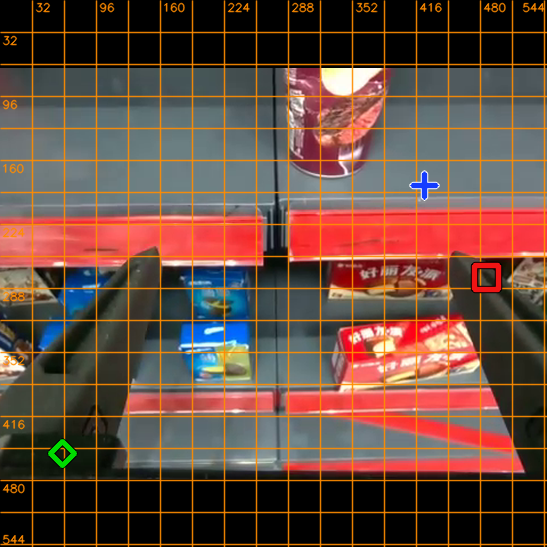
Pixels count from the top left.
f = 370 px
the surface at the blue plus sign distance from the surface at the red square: 263mm
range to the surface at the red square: 106mm
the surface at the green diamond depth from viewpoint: 59mm
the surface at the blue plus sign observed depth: 342mm
